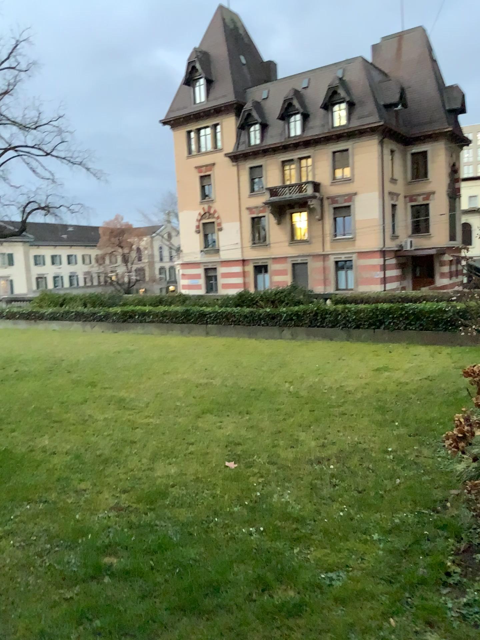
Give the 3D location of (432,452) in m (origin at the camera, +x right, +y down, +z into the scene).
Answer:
(1.47, 1.06, 4.04)

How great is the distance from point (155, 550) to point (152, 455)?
1542 mm

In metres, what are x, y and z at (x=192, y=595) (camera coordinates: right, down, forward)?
(-0.22, 1.33, 2.50)

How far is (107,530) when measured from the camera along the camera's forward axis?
3.20 metres

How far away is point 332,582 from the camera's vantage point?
2.50 meters

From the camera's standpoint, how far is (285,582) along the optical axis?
254 centimetres

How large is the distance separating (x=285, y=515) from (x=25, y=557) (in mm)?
1500

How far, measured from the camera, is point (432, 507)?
3166mm

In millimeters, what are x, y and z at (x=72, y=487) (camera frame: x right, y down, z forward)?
(-1216, 1275, 3889)

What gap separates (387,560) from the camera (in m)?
2.65

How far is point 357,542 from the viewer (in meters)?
2.83

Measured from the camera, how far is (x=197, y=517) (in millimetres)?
3285

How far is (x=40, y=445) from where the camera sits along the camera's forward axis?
4.87 metres

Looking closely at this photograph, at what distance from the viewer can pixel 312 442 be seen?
4.49m
